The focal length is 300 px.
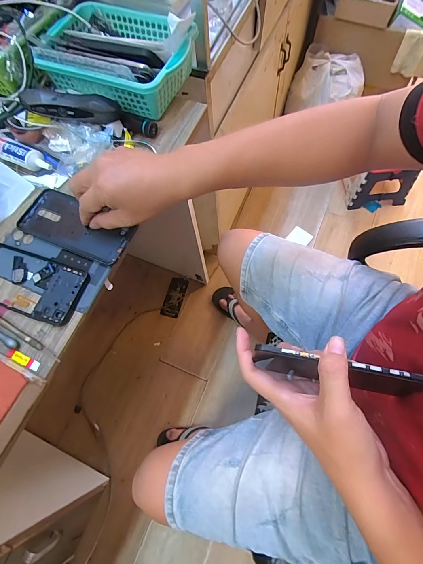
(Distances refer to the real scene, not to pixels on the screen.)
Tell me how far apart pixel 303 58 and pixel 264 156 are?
1315 millimetres

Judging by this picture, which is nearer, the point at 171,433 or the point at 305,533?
the point at 305,533

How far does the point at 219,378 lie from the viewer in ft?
3.411

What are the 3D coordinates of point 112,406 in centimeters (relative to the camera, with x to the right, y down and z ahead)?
(-34.5, 43.0, 104.6)

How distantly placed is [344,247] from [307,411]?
113.5 centimetres

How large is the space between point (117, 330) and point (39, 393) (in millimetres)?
795

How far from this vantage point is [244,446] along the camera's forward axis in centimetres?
47.9

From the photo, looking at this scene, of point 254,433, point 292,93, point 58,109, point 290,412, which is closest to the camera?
point 290,412

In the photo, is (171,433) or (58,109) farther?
(171,433)

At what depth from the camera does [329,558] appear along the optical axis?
400 millimetres

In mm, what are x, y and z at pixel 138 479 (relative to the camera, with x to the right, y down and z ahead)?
(-121, 326, 498)

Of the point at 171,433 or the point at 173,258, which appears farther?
the point at 173,258

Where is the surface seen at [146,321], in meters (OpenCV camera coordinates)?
(-0.244, 0.150, 1.135)

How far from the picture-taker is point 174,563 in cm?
88.4

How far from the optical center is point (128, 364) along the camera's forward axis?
1.089m

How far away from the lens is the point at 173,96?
0.495 m

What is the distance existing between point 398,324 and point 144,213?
0.329m

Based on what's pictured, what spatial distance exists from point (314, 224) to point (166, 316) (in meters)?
0.713

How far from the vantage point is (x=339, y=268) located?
21.19 inches

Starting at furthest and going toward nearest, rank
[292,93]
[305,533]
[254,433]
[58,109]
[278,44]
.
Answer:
[292,93], [278,44], [254,433], [58,109], [305,533]

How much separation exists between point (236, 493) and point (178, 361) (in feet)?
2.181

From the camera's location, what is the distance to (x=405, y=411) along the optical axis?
29.3cm

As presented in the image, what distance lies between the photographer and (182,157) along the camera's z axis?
0.342 m
